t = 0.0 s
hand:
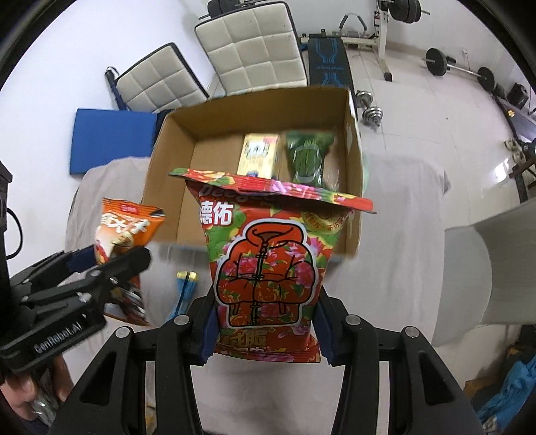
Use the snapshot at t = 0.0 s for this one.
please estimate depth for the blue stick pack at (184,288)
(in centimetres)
37.2 cm.
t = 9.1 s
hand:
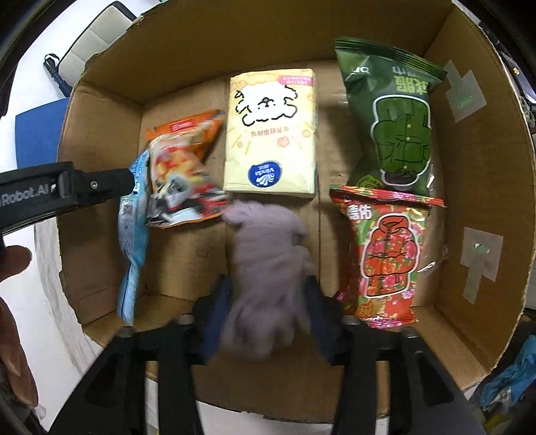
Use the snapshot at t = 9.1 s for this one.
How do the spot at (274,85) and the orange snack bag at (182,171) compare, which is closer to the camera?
The spot at (274,85).
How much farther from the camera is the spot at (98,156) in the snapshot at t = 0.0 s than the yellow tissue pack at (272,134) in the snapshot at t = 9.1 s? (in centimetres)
46.3 cm.
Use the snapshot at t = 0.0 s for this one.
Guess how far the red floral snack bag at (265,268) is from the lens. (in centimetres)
8.7 cm.
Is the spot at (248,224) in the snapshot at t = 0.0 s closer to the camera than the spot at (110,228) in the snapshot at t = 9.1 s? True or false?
True.
